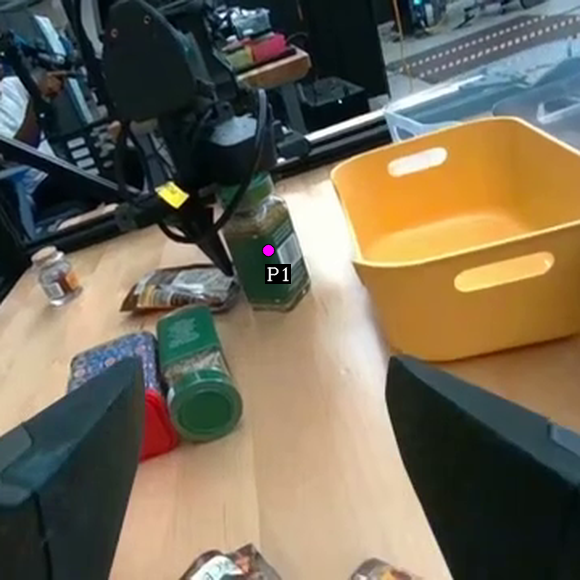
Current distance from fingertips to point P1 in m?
0.297
